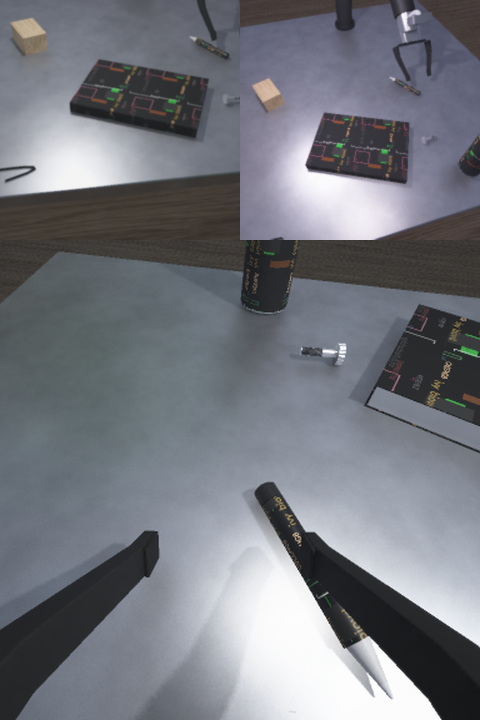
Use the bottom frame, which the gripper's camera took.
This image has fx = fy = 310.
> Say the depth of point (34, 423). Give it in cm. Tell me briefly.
The range from the camera to point (34, 423) is 22.6 cm.
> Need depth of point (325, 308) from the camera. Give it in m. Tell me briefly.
The camera is separated from point (325, 308) by 0.369 m.
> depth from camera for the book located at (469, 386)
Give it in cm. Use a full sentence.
Relative to the camera, the book located at (469, 386) sits at a depth of 26.3 cm.
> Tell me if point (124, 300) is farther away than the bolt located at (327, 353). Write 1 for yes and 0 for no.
1
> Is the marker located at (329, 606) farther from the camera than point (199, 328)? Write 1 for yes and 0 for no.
0
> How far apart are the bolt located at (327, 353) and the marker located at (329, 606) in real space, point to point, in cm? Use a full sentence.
Taking depth into account, the bolt located at (327, 353) and the marker located at (329, 606) are 22.9 cm apart.
